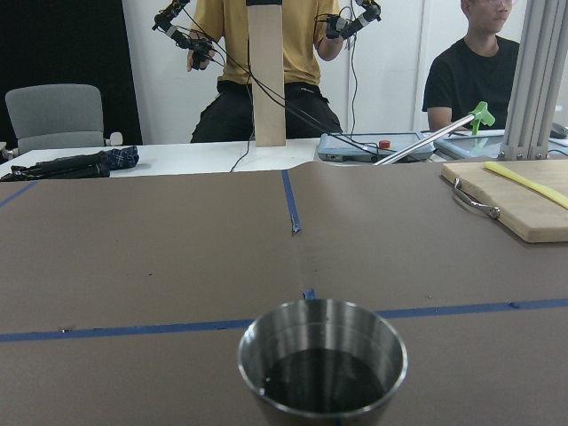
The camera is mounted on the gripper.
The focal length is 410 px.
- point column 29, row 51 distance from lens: 212.9 centimeters
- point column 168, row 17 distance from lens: 125.5 centimeters
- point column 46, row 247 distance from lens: 44.7 centimeters
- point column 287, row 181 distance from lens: 62.8 centimeters
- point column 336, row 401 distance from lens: 13.7 centimeters
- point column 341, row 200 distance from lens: 54.6 centimeters
